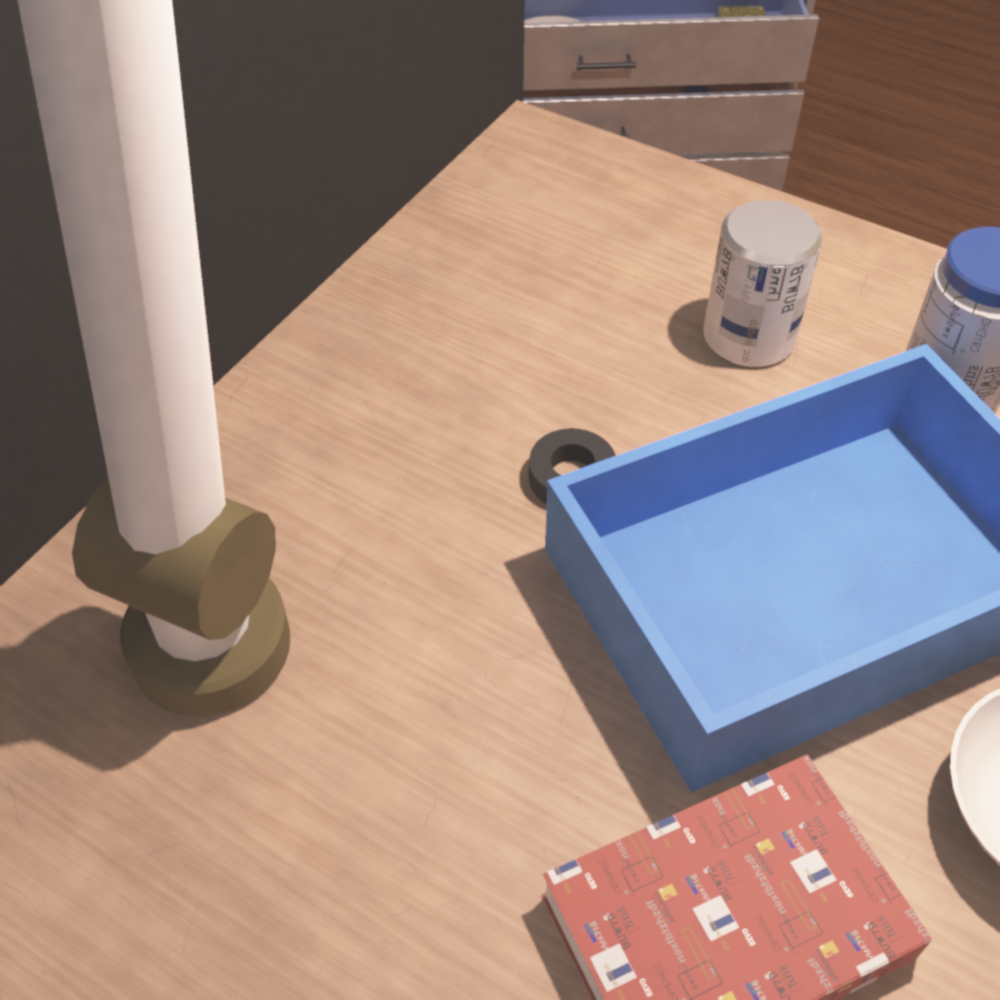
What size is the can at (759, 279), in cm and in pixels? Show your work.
Real size ≈ 12.6 cm
Opposite edges: (739, 364), (779, 201)
Size in pixels = √((779 − 739)² + (364 − 201)²) = 168 px
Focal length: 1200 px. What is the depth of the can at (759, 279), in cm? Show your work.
Distance = focal length × real size ÷ size in pixels = 1200 × 12.6 ÷ 168 = 90.0 cm
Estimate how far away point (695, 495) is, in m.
0.85
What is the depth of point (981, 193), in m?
2.51
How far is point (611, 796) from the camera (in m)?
0.72
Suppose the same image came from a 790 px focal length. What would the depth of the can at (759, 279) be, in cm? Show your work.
Distance = focal length × real size ÷ size in pixels = 790 × 12.6 ÷ 168 = 59.2 cm
